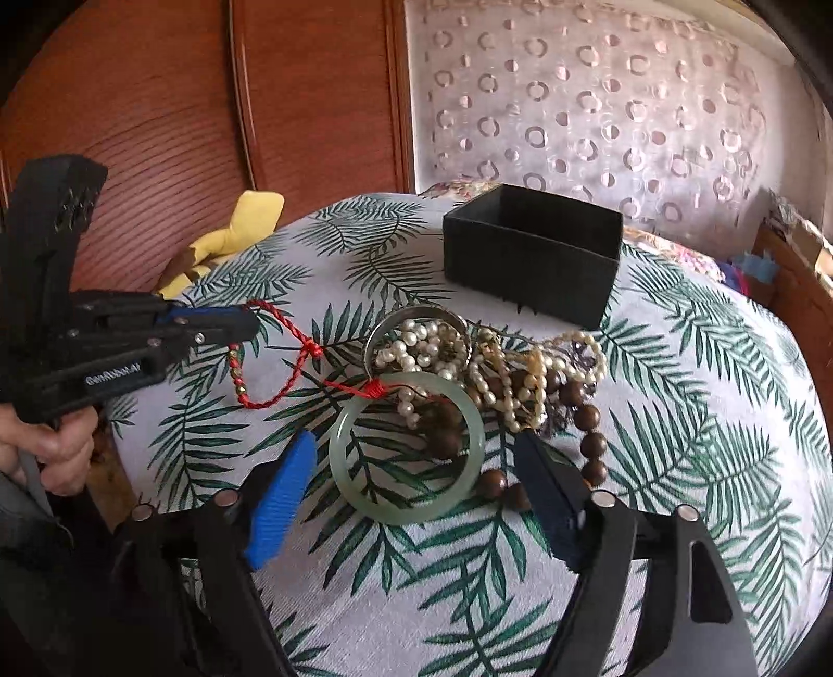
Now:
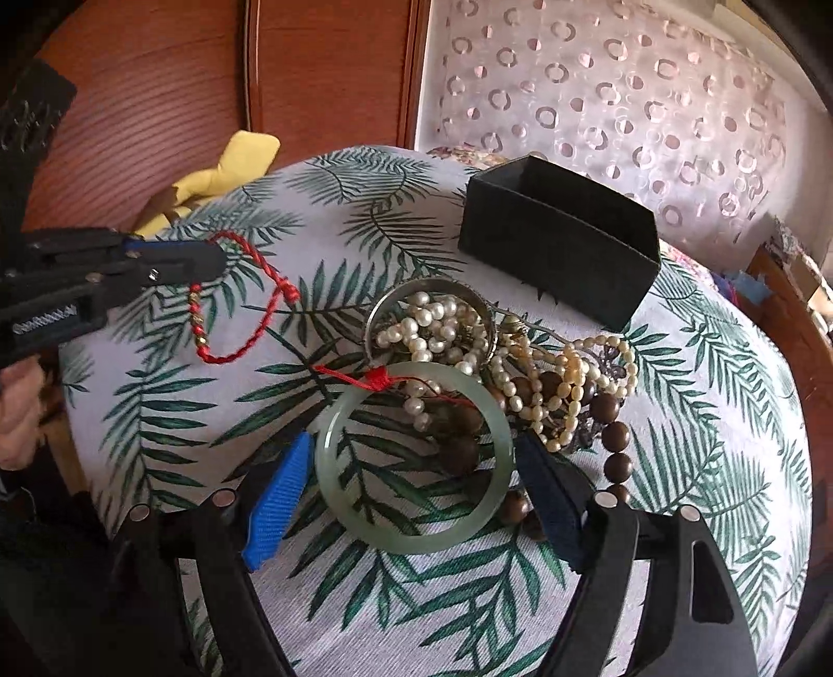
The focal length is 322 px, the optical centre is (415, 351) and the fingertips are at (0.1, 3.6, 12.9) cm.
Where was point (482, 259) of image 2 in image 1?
[466, 285]
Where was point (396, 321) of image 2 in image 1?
[390, 345]
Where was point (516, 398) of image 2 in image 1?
[489, 393]
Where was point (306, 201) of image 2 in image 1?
[313, 254]
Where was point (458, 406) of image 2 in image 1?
[439, 405]
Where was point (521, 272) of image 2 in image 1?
[501, 291]
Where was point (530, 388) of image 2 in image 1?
[501, 384]
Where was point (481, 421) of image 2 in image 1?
[460, 415]
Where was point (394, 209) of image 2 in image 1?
[389, 252]
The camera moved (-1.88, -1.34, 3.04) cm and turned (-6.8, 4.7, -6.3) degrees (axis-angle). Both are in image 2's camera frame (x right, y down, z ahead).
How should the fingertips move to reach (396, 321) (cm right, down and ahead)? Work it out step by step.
Same point in image 1: (390, 345)
Lens distortion: small
Without the rotation = (390, 345) rotated by (6.8, -4.7, 6.3) degrees = (366, 302)
Disparity in x = 366 - 396 = -30 px
Pixels from centre = 366 - 415 = -49 px
Depth = (focal length · move right - pixels from centre · move ahead) / disparity = (322 · (-1.88) - (-49) · 3.04) / (-30) = (-605.36 - (-148.96)) / (-30) = -456.4 / (-30) = 15.2 cm
Right of the camera = (x - centre x) · depth / focal length = (396 - 415) · 15.2 / 322 = -0.9 cm
Down from the camera = (y - centre y) · depth / focal length = (321 - 351) · 15.2 / 322 = -1.4 cm
From the fingertips = (right, down, depth) - fingertips = (-0.9, -1.4, 15.2) - (0.1, 3.6, 12.9) = (-1.0, -5.0, 2.3) cm
Is that point where the fingertips would close? no
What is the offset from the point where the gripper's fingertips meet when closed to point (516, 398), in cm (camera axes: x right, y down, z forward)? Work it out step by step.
Same point in image 1: (489, 393)
Lens distortion: small
Without the rotation = (489, 393) rotated by (6.8, -4.7, 6.3) degrees = (458, 360)
Disparity in x = 458 - 516 = -58 px
Pixels from centre = 458 - 415 = 43 px
Depth = (focal length · move right - pixels from centre · move ahead) / disparity = (322 · (-1.88) - 43 · 3.04) / (-58) = (-605.36 - 130.72) / (-58) = -736.08 / (-58) = 12.7 cm
Right of the camera ≈ 4.2 cm
Down from the camera ≈ 1.9 cm
From the fingertips = (right, down, depth) - fingertips = (4.2, 1.9, 12.7) - (0.1, 3.6, 12.9) = (4.1, -1.7, -0.2) cm
Is that point where the fingertips would close? maybe
